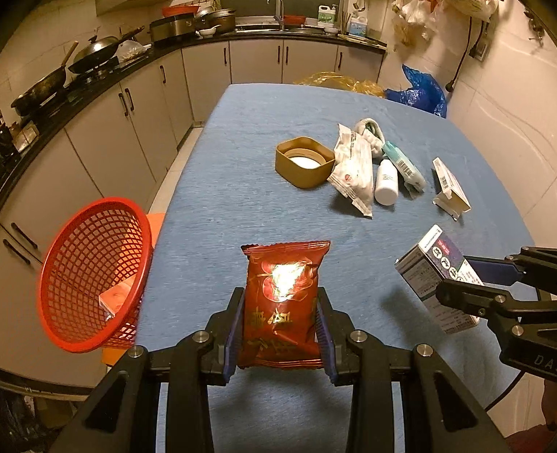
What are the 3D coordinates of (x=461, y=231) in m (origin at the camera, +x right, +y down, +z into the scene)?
(0.268, 0.003, 0.247)

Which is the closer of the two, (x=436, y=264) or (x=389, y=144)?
(x=436, y=264)

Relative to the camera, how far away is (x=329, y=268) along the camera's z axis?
0.683ft

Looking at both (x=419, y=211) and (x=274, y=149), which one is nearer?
(x=419, y=211)

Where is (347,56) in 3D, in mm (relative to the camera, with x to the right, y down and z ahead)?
(481, -1198, 1181)

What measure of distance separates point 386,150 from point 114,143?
104.9 centimetres

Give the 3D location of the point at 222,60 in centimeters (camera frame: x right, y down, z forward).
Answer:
(-39.5, -118.8, 123.2)

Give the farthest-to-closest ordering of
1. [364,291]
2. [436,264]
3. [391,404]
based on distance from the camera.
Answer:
1. [364,291]
2. [436,264]
3. [391,404]

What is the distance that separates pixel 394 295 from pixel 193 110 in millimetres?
1898

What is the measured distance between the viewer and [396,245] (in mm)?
227

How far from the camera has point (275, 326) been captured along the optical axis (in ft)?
0.303

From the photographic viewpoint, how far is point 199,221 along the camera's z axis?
9.13 inches

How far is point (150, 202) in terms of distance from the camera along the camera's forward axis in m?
1.173

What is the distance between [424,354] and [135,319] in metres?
0.225

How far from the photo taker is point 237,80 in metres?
1.376

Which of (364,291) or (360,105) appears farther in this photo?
(360,105)

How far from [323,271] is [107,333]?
219 mm

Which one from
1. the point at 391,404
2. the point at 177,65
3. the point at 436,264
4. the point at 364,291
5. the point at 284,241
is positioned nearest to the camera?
the point at 391,404

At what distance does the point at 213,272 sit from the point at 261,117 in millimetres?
302

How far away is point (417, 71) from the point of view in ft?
2.483

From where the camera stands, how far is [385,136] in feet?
1.222

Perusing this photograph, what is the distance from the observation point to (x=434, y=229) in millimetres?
135

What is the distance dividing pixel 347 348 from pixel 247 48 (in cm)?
169.7
